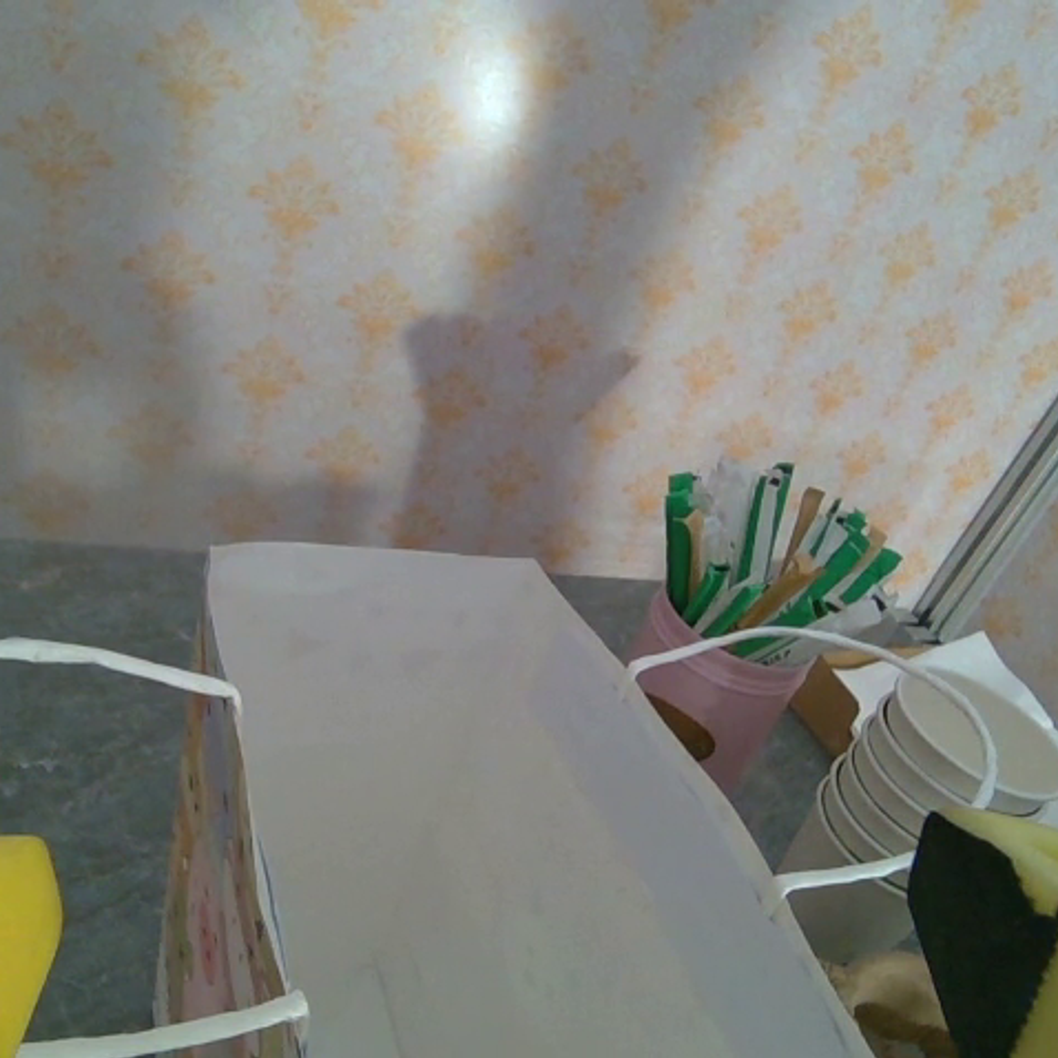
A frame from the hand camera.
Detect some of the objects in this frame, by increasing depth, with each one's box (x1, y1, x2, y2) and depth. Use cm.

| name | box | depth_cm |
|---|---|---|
| white paper cup | [846, 733, 927, 837] | 44.6 |
| white paper cup | [830, 750, 916, 854] | 45.7 |
| white paper cup | [779, 779, 912, 963] | 47.5 |
| pink cup | [629, 591, 810, 795] | 51.7 |
| cardboard box | [790, 646, 927, 757] | 70.9 |

